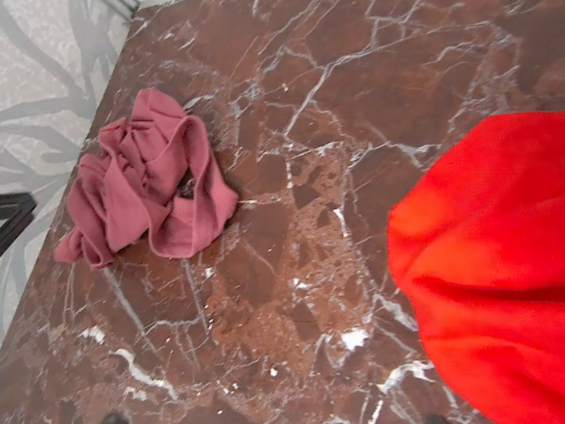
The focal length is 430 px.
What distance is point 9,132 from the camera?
0.69 meters

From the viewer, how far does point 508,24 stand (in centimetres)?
34.5

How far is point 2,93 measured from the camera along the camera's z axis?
2.196 ft

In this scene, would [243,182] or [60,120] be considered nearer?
[243,182]

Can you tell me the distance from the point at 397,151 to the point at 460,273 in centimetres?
14.5

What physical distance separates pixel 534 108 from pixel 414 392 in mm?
207

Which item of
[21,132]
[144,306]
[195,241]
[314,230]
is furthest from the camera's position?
[21,132]

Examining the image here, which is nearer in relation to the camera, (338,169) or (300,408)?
(300,408)

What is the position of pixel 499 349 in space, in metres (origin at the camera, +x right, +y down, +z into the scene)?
(0.115, 0.068, 0.240)

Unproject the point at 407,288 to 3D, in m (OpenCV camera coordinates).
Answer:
(0.079, 0.045, 0.285)

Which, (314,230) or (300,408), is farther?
(314,230)

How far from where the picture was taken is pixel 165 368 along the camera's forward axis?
0.45 m

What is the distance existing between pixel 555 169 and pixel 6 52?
2.488 feet

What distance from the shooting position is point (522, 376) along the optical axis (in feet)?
0.77

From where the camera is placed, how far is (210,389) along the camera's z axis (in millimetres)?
406

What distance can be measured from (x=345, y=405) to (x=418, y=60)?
276 mm

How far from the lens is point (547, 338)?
0.22 meters

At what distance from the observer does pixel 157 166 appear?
502 millimetres

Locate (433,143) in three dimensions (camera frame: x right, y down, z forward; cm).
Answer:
(12.1, -5.3, 35.3)

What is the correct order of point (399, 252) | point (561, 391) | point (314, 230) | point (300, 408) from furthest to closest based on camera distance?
point (314, 230) → point (300, 408) → point (399, 252) → point (561, 391)

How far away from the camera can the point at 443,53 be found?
37.0cm

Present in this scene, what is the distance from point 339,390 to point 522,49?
281 millimetres

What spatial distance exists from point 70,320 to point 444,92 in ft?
1.68
